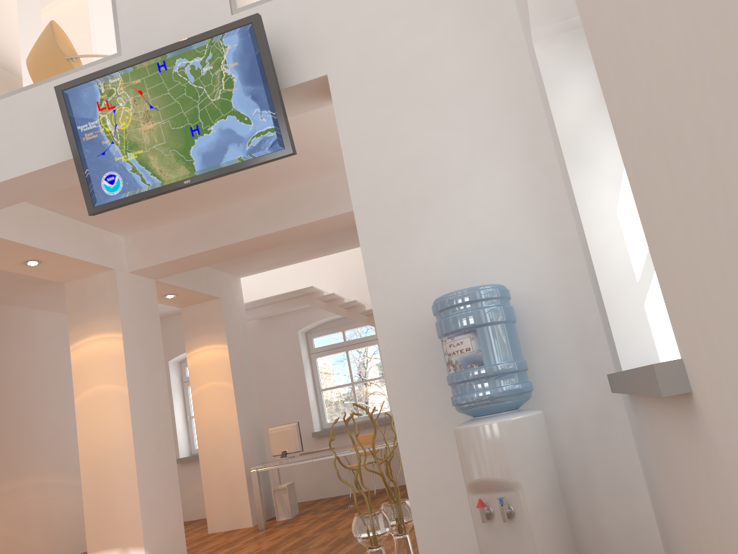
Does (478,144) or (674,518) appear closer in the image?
(674,518)

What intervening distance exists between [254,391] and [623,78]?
26.8 feet

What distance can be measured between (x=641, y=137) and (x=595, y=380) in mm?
1939

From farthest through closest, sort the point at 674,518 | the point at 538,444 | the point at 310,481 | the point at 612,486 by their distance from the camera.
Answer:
the point at 310,481 → the point at 612,486 → the point at 538,444 → the point at 674,518

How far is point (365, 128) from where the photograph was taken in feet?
11.9

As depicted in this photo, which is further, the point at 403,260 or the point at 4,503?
the point at 4,503

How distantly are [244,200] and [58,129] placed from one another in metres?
2.44

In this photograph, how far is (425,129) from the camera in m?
3.53

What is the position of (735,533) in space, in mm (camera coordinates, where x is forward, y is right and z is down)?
(1423, 816, 571)

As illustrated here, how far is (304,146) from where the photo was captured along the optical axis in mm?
5548

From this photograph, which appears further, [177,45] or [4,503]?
[4,503]

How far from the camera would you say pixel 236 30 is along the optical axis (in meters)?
3.67

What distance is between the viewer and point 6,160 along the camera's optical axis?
430cm

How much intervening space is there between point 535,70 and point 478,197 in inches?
28.2

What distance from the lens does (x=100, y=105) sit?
153 inches

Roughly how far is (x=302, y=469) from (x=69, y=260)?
5.36 metres

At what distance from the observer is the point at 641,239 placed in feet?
9.33

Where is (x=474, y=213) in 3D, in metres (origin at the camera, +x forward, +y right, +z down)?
(3.38, 0.56, -0.33)

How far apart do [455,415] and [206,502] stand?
19.9ft

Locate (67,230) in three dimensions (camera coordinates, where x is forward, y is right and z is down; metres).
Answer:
(6.03, -2.84, -0.44)

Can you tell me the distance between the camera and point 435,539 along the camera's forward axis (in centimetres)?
316

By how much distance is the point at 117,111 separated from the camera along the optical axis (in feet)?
12.7

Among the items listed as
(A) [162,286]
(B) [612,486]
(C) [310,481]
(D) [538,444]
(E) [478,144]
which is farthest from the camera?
(C) [310,481]
